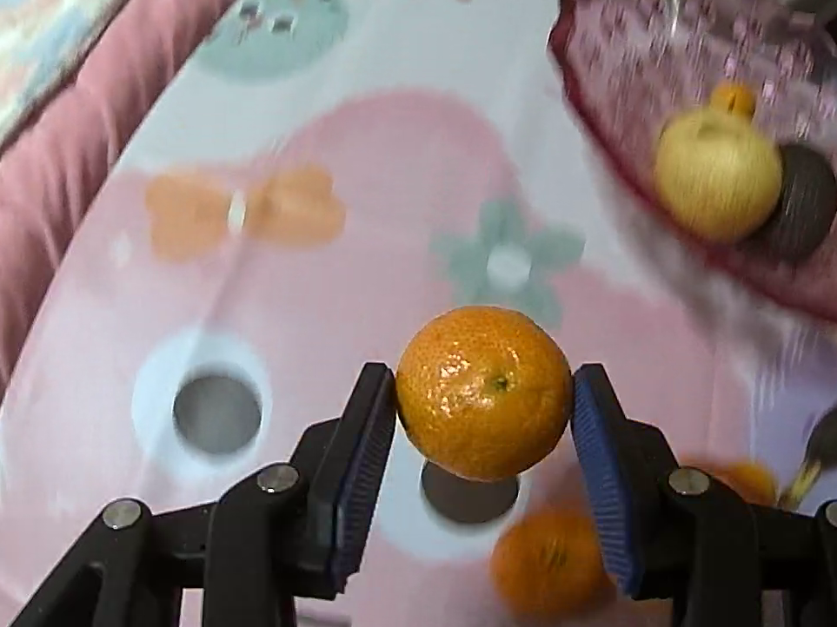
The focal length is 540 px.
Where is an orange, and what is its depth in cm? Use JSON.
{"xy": [485, 386], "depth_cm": 10.2}
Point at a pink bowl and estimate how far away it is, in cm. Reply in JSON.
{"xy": [644, 38], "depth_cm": 31.9}
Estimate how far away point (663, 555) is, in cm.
6.3
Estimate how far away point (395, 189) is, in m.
0.268
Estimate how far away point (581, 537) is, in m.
0.168
